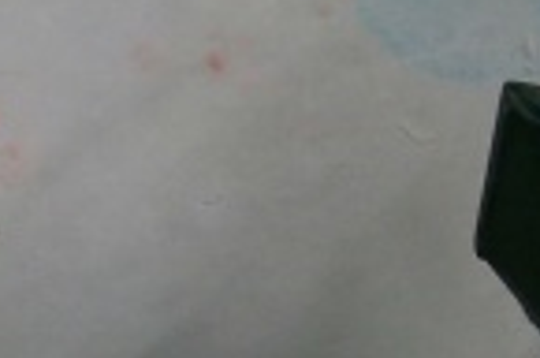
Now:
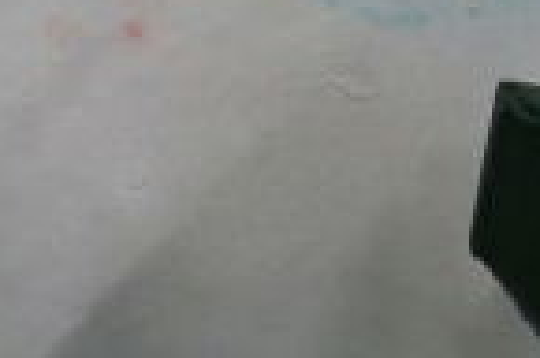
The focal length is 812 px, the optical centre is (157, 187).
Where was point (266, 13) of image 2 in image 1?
[338, 57]
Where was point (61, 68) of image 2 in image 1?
[145, 91]
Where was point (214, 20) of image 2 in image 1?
[289, 59]
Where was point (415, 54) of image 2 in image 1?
[474, 105]
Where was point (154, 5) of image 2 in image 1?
[234, 41]
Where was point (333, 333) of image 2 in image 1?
[389, 348]
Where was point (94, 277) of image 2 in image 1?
[169, 281]
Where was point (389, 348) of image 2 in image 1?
out of view
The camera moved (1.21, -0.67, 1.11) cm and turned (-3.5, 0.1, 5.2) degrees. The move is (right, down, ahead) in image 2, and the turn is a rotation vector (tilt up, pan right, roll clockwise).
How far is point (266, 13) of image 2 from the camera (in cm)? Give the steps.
Match in image 1: (338, 57)
Lens distortion: small
Without the rotation = (338, 57) rotated by (3.5, -0.1, -5.2) degrees = (324, -10)
Shift in x = 324 - 266 = 58 px
Pixels from centre = 324 - 157 = 167 px
Depth = (focal length × move right - pixels from centre × move ahead) / shift = (812 × 1.21 - 167 × 1.11) / 58 = (982.52 - 185.37) / 58 = 797.15 / 58 = 13.7 cm
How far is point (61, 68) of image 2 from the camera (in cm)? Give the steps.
Match in image 1: (145, 91)
Lens distortion: small
Without the rotation = (145, 91) rotated by (3.5, -0.1, -5.2) degrees = (132, 42)
Shift in x = 132 - 61 = 71 px
Pixels from centre = 132 - 157 = -25 px
Depth = (focal length × move right - pixels from centre × move ahead) / shift = (812 × 1.21 - (-25) × 1.11) / 71 = (982.52 - (-27.75)) / 71 = 1010.27 / 71 = 14.2 cm
